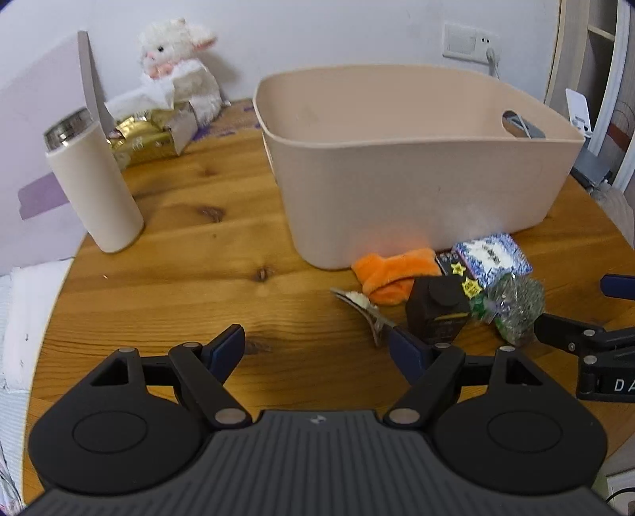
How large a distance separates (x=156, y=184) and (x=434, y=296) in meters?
0.373

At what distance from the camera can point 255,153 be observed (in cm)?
38.6

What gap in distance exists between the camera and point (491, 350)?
7.25 inches

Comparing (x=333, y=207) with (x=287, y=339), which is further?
(x=287, y=339)

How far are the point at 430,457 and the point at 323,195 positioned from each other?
5.79 inches

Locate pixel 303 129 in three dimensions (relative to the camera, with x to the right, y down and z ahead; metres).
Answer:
(-0.017, -0.152, 0.325)

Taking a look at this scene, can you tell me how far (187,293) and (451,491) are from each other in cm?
24.2

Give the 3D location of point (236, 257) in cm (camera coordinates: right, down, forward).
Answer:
(-7.3, -0.1, 26.0)

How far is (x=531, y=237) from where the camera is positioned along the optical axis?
0.838 ft

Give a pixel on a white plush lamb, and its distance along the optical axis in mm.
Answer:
(179,68), 391 mm

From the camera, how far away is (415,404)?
0.064m

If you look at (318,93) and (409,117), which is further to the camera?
(409,117)

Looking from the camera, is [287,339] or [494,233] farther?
[494,233]

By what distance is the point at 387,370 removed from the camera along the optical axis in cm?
18.4

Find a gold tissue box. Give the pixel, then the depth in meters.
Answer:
(147, 135), 0.381 meters

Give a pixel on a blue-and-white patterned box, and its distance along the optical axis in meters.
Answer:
[492, 254], 0.215 meters

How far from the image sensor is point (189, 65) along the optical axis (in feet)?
1.307

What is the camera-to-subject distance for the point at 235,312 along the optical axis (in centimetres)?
22.1

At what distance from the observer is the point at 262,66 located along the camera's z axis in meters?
0.525

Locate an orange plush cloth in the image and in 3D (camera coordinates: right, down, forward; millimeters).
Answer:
(391, 274), at (52, 11, 204)

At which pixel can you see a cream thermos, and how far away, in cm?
(93, 187), 21.7 cm

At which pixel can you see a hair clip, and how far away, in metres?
(365, 310), 0.202 metres
